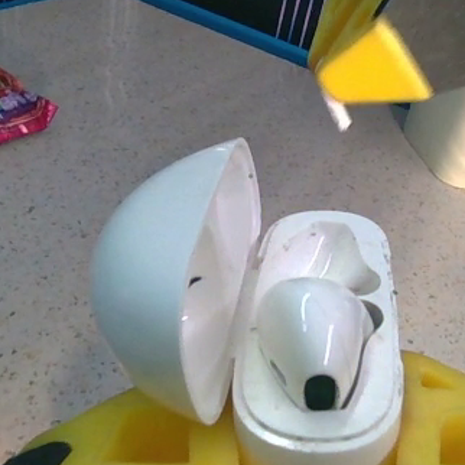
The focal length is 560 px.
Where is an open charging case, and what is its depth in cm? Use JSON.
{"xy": [327, 436], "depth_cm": 5.9}
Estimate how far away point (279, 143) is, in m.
0.531
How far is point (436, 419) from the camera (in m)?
0.068
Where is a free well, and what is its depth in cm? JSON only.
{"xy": [315, 246], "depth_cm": 8.6}
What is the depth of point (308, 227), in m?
0.089
